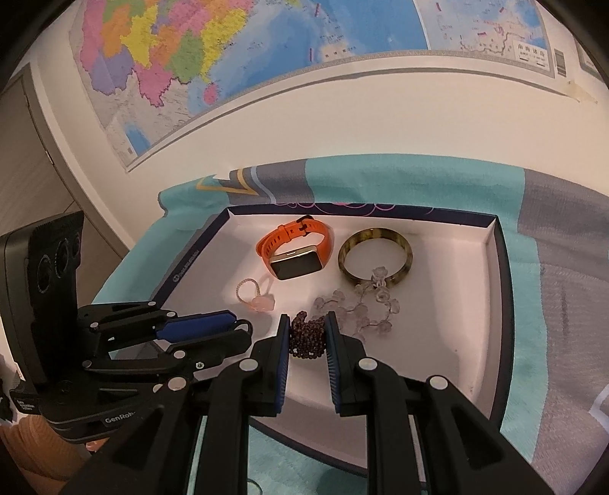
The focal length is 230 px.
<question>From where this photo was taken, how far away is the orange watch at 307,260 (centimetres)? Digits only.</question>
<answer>19.2</answer>
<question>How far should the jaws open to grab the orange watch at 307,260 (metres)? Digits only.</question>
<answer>0.062</answer>
